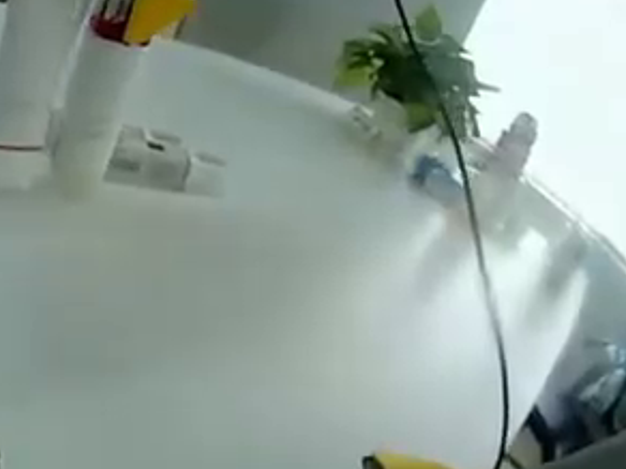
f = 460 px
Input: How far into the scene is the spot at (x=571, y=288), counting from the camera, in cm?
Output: About 107.0 cm.
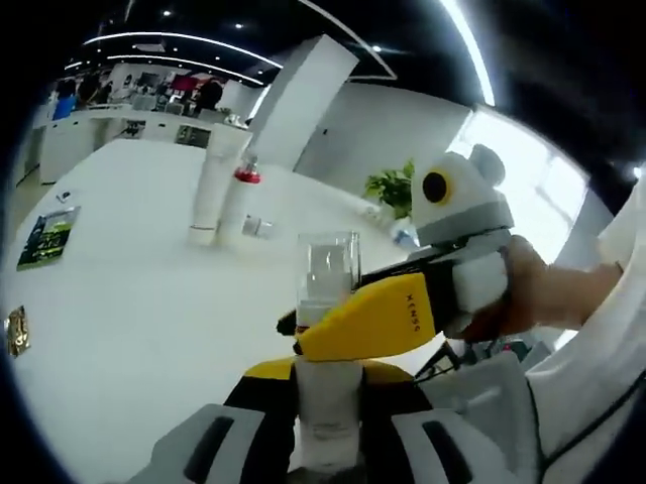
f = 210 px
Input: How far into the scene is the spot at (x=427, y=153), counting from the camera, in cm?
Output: About 213.4 cm.
